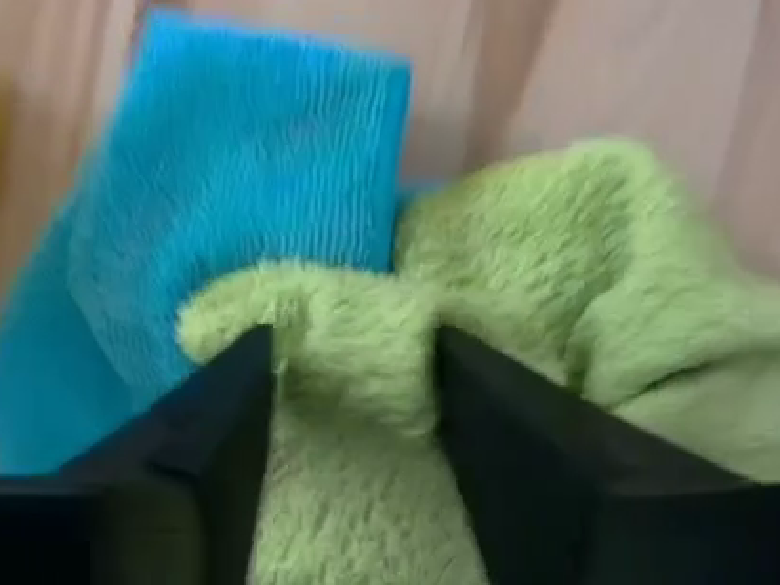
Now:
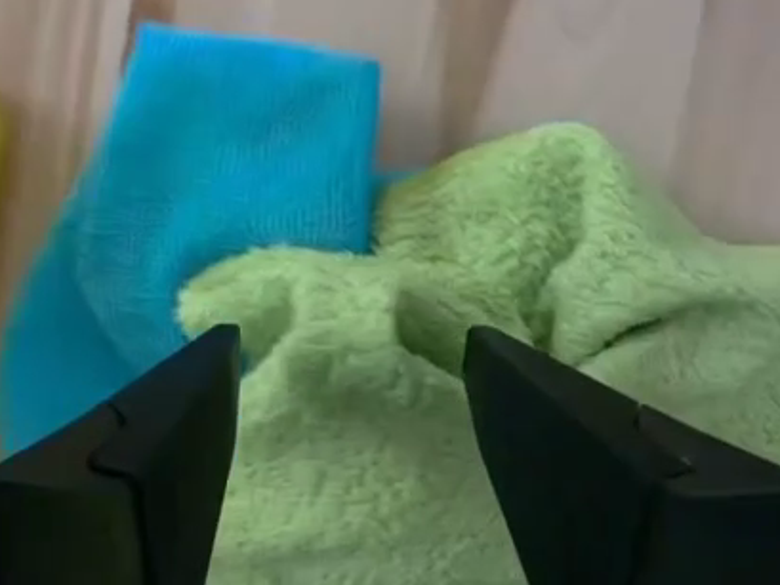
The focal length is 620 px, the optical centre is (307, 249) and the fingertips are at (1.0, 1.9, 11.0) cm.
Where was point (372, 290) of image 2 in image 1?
[400, 311]
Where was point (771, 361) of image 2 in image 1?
out of view
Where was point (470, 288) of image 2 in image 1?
[499, 316]
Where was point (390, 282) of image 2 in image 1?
[419, 304]
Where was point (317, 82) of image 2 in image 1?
[341, 85]
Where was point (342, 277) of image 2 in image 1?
[365, 295]
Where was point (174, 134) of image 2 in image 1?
[181, 128]
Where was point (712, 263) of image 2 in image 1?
[768, 305]
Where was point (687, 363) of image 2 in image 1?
[737, 412]
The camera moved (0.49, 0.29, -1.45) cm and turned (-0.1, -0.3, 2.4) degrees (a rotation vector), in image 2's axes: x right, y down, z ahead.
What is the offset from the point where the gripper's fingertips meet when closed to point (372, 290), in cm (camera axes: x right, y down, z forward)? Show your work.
In image 1: (400, 311)
Lens distortion: small
Without the rotation = (400, 311) rotated by (0.1, 0.3, -2.4) degrees = (406, 306)
Disparity in x = 406 - 372 = 34 px
Pixels from centre = 406 - 307 = 99 px
Depth = (focal length * move right - pixels from centre * move ahead) / disparity = (620 * 0.49 - 99 * (-1.45)) / 34 = (303.8 - (-143.55)) / 34 = 447.35 / 34 = 13.2 cm
Right of the camera = (x - centre x) * depth / focal length = (372 - 307) * 13.2 / 620 = 1.4 cm
Down from the camera = (y - centre y) * depth / focal length = (290 - 249) * 13.2 / 620 = 0.9 cm
Offset = (right, down, depth) - fingertips = (1.4, 0.9, 13.2) - (1.0, 1.9, 11.0) = (0.4, -1.0, 2.2) cm
Between the fingers? no
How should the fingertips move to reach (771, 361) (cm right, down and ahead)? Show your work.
In image 1: out of view, so can't triangulate
Estimated depth ≈ 13.9 cm
Right of the camera ≈ 10.6 cm
Down from the camera ≈ 2.6 cm
Offset = (right, down, depth) - fingertips = (10.6, 2.6, 13.9) - (1.0, 1.9, 11.0) = (9.6, 0.7, 2.9) cm
Between the fingers? no
